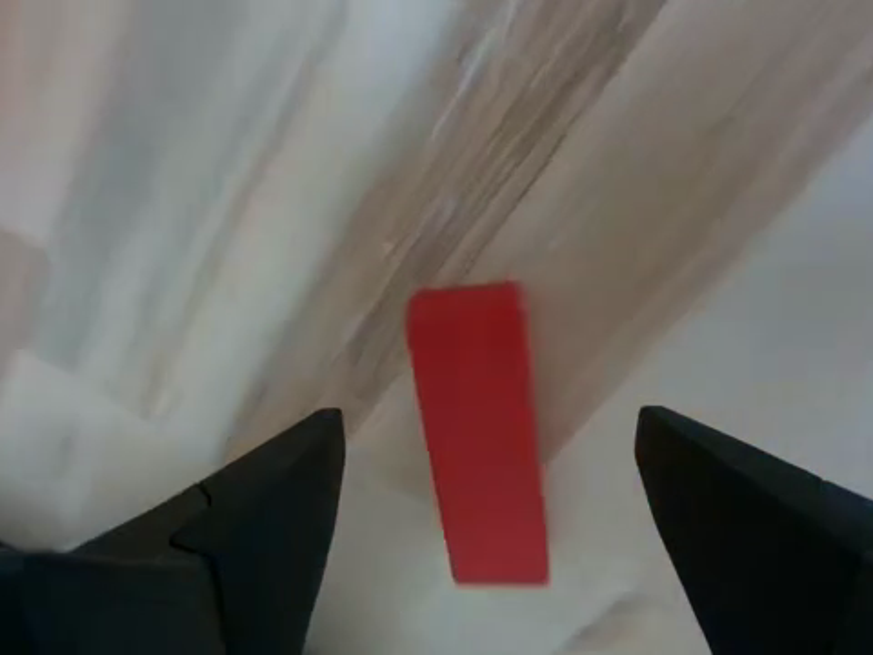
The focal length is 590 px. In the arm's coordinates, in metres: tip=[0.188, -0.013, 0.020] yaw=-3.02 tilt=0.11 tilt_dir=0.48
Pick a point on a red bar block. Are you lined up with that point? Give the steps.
Red bar block: at (473, 433)
Going straight down, the gripper lands at: (492, 383)
Offset right in the image ≈ -0.004 m
Offset up in the image ≈ -0.013 m
Image right, in the arm's axes = (cos(yaw), sin(yaw)) = (cos(-3.02), sin(-3.02)) = (-0.993, -0.121)
Image up, in the arm's axes = (-sin(yaw), cos(yaw)) = (0.121, -0.993)
Move = offset right × image right + offset up × image up = -0.004 × (-0.993, -0.121) + (-0.013) × (0.121, -0.993) = (0.002, 0.013) m
Target = tip + move = (0.188, -0.013) + (0.002, 0.013) = (0.190, 0.000) m
Length of the move = √(0.002² + 0.013²) = 0.013 m
Lined up (within 0.02 m)? 0.013 < 0.02, so yes
